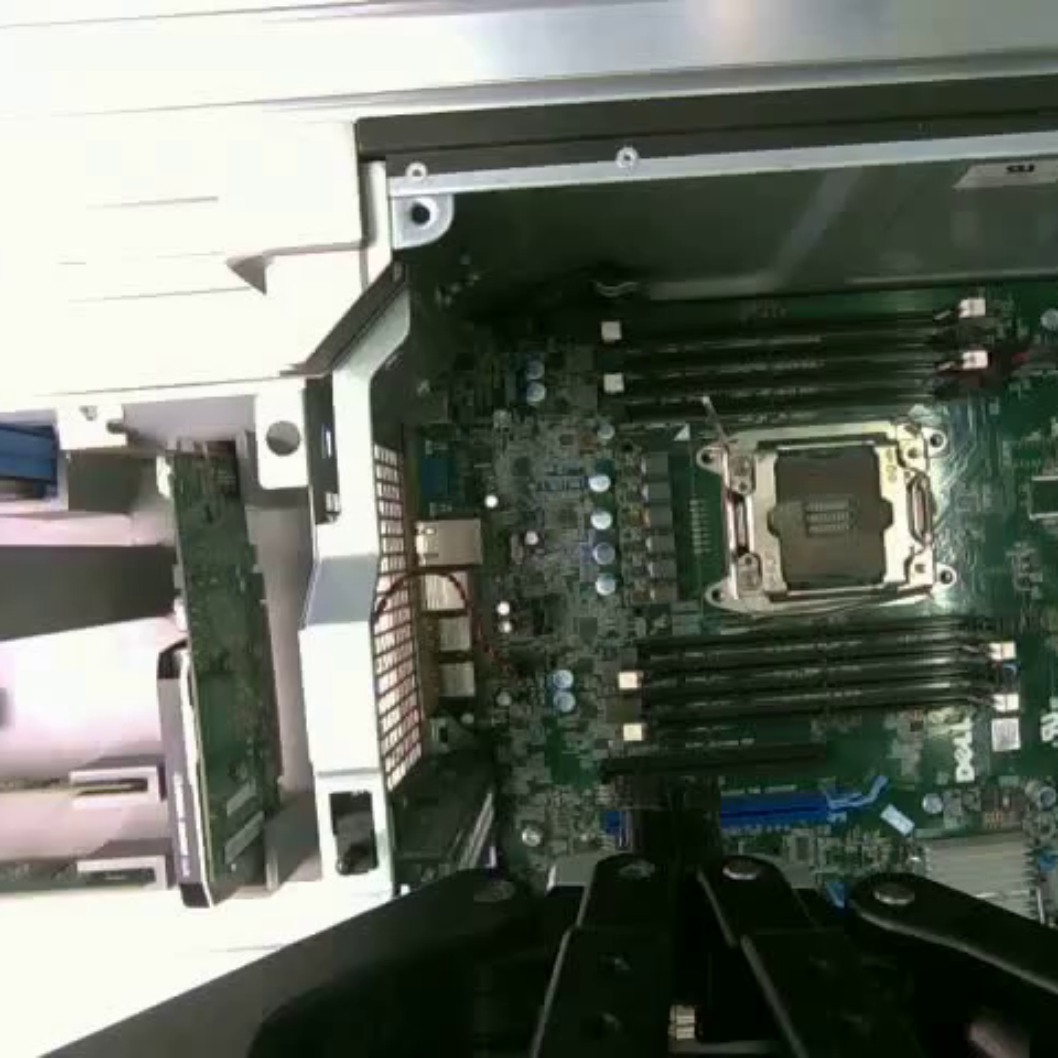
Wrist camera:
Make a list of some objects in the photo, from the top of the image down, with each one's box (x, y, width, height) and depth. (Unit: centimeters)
- black memory slot: [619, 302, 342, 46]; 35.1 cm
- black memory slot: [600, 331, 357, 42]; 35.0 cm
- black memory slot: [624, 350, 317, 42]; 35.1 cm
- black memory slot: [622, 361, 317, 42]; 35.1 cm
- black memory slot: [622, 384, 310, 39]; 35.2 cm
- black memory slot: [637, 615, 359, 57]; 35.2 cm
- black memory slot: [639, 652, 353, 58]; 35.0 cm
- black memory slot: [648, 681, 344, 49]; 35.1 cm
- black memory slot: [600, 743, 229, 39]; 35.0 cm
- blue plastic part: [721, 776, 167, 53]; 34.7 cm

